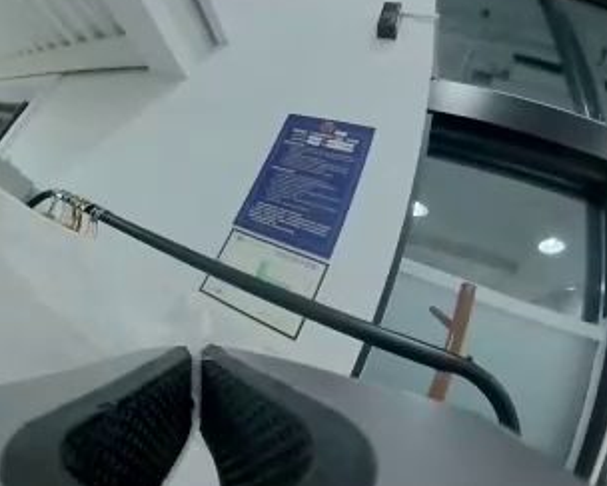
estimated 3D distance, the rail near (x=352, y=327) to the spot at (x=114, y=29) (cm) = 204
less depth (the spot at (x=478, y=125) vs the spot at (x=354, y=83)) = spot at (x=354, y=83)
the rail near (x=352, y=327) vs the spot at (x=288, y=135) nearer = rail near (x=352, y=327)
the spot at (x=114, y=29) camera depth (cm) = 130
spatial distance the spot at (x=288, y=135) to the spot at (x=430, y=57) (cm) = 64
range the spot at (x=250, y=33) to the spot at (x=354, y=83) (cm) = 66
